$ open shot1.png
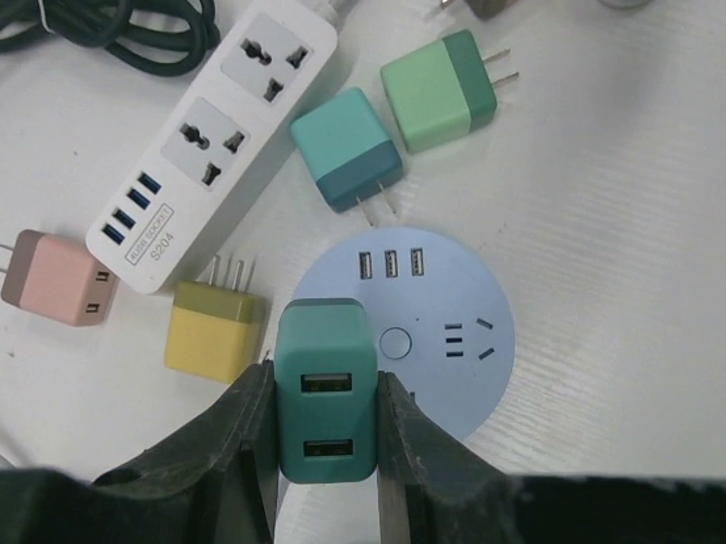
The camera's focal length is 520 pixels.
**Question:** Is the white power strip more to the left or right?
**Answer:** left

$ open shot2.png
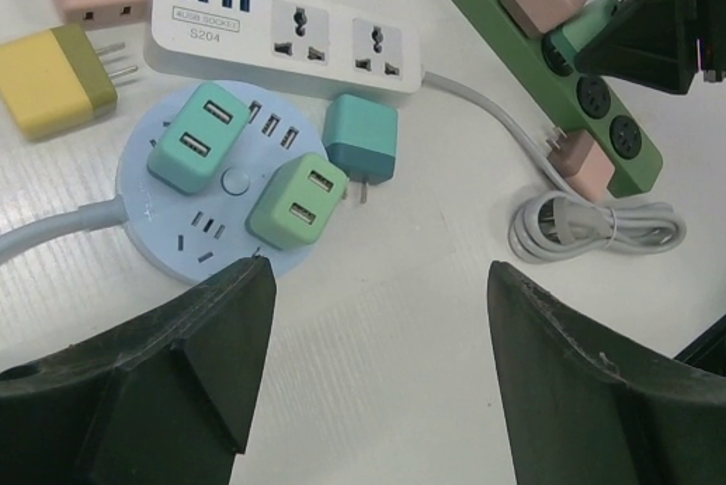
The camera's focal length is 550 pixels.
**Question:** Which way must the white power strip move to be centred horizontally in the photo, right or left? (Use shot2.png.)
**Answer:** right

